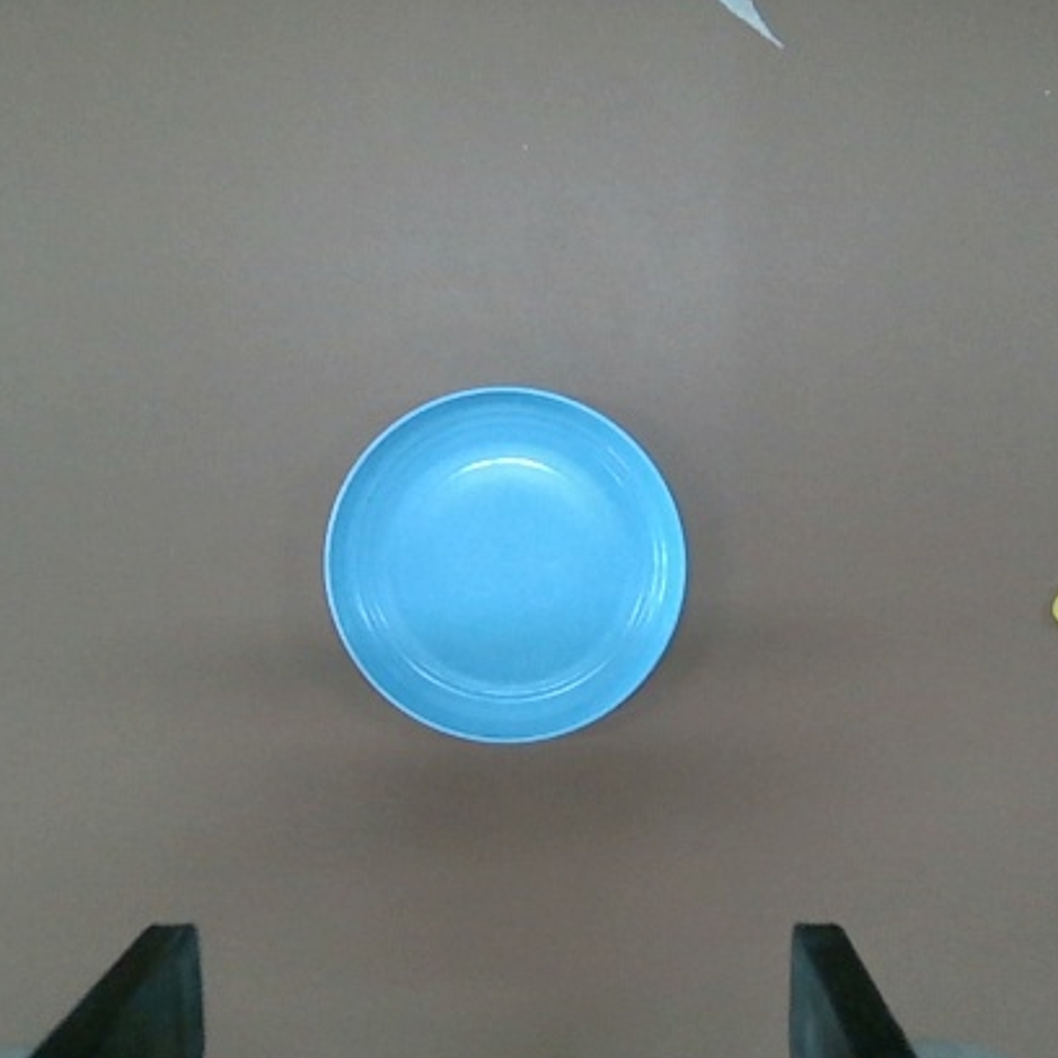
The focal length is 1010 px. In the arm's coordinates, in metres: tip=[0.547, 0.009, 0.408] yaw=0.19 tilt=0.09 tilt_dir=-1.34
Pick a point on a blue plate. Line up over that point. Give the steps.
Blue plate: pixel (505, 549)
Where the gripper would land: (541, 552)
Offset right in the picture ≈ -0.020 m
Offset up in the picture ≈ 0.003 m
Picture right, in the arm's axes = (cos(yaw), sin(yaw)) = (cos(0.19), sin(0.19)) = (0.982, 0.189)
Picture up, in the arm's axes = (-sin(yaw), cos(yaw)) = (-0.189, 0.982)
Move = offset right × picture right + offset up × picture up = -0.020 × (0.982, 0.189) + 0.003 × (-0.189, 0.982) = (-0.020, -0.001) m
New position = tip + move = (0.547, 0.009) + (-0.020, -0.001) = (0.527, 0.008) m
Distance to move = √((-0.020)² + (-0.001)²) = 0.02002 m
Lined up before the move (within 0.02 m)? 0.02002 ≥ 0.02, so no
